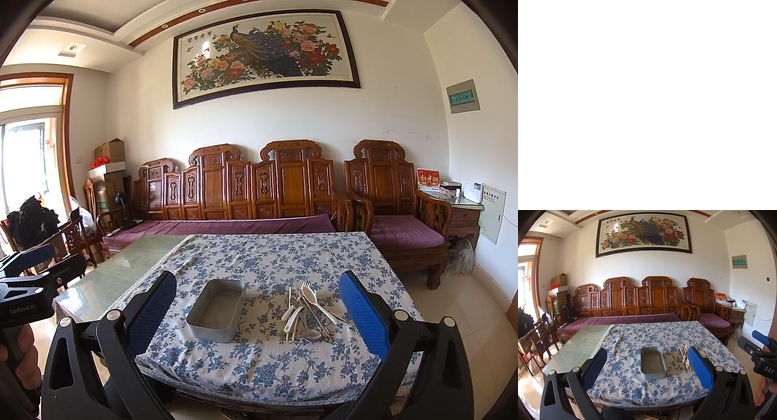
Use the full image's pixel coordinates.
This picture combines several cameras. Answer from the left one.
Which is farther from the spot the photo was taken from, the spot at (177, 226) or the spot at (338, 243)?
spot at (177, 226)

Which is more close to camera, the blue-flowered tablecloth at pixel (276, 258) or the armchair at pixel (398, 212)?
blue-flowered tablecloth

Compute the depth of the grey metal tray at pixel (215, 308) in camera coordinates. [centimetres] Just the number.
54

Give the depth of the spot at (306, 119) relative to the camera. [centimetres] Just the number.
154

Quick one: depth of the spot at (145, 90)? [centimetres] Just the number.
170

In this photo, does the spot at (103, 240) lie less than 100 cm from the point the shot was taken from? Write 1 for yes and 0 for no.
0

Which of these two is further from the camera: the spot at (178, 369), the spot at (159, 242)?
spot at (159, 242)

